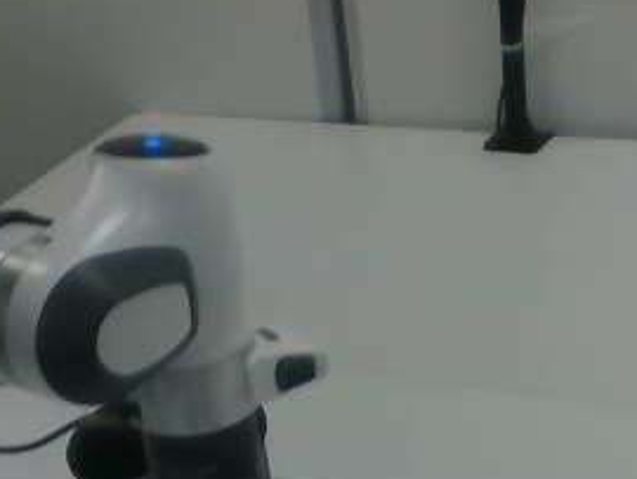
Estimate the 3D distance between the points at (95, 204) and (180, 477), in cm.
19.7
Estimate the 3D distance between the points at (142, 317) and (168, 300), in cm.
2.0
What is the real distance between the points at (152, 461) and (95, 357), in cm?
15.8
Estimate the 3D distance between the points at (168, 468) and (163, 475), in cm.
0.9
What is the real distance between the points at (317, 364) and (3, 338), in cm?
22.5
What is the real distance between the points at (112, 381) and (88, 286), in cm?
5.6
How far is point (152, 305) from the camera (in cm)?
79.9
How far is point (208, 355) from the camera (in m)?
0.869
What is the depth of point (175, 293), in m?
0.813
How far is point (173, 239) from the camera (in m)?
0.823
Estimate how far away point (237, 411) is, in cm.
89.7
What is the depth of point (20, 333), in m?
0.777
